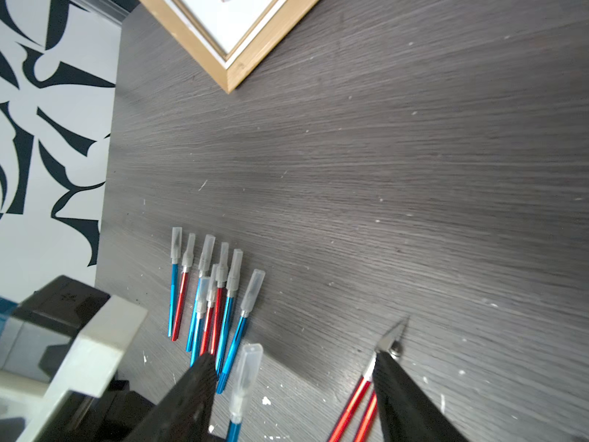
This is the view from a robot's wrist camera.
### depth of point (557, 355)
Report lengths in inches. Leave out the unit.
4.6

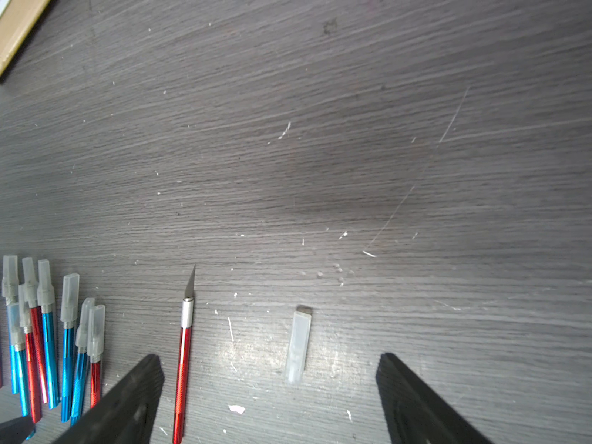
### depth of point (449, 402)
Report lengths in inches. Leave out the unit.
5.8

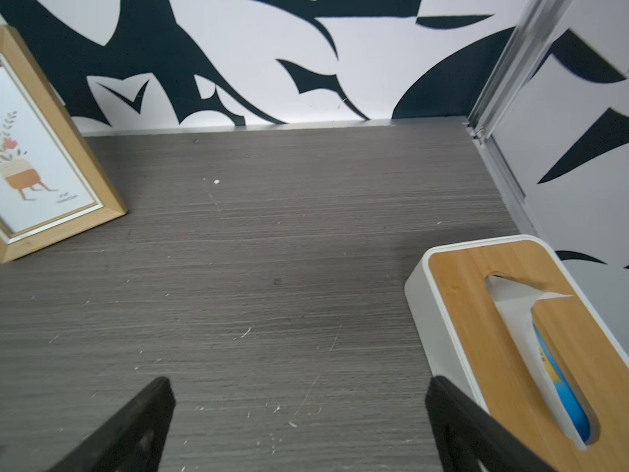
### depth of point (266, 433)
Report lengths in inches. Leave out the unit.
8.9

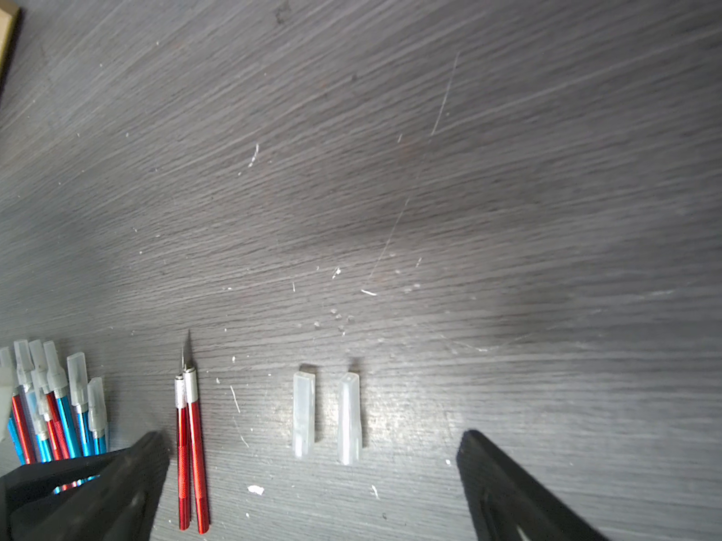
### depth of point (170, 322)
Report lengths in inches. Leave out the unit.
7.7

